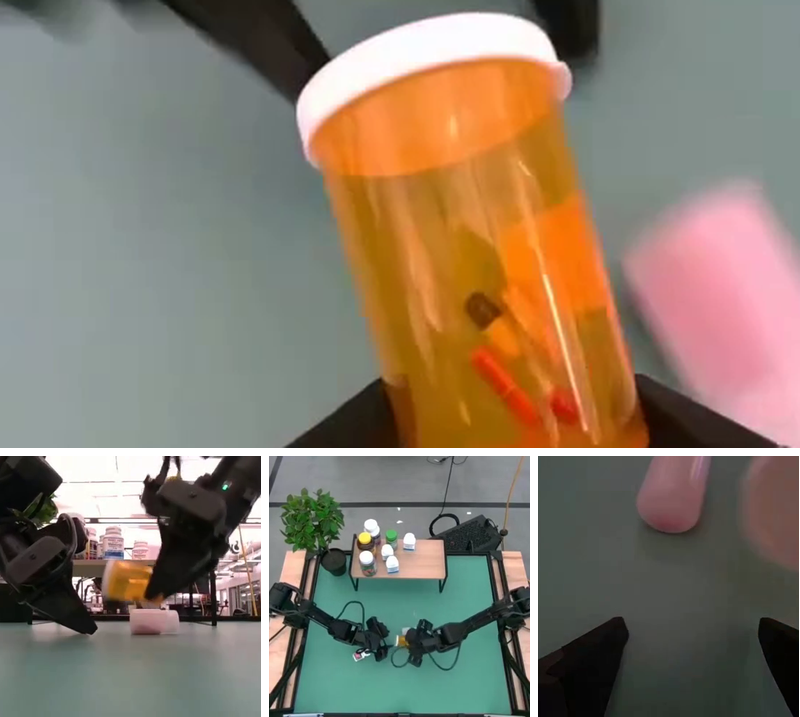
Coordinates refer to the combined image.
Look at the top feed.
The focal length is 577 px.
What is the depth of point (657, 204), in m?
0.158
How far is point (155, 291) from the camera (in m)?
0.163
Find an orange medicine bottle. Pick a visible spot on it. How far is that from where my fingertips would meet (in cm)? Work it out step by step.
Where the fingertips would meet: pixel (508, 395), depth ≈ 10.9 cm
Orange medicine bottle: pixel (477, 263), depth ≈ 8.1 cm
Forward = object depth − fingertip depth = 8.1 − 10.9 = -2.8 cm
Right of the fingertips ≈ -0.7 cm
Down from the fingertips ≈ -2.3 cm
Total distance = √(forward² + right² + down²) = √((-2.8)² + (-0.7)² + (-2.3)²) = 3.7 cm
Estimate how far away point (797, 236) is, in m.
0.153
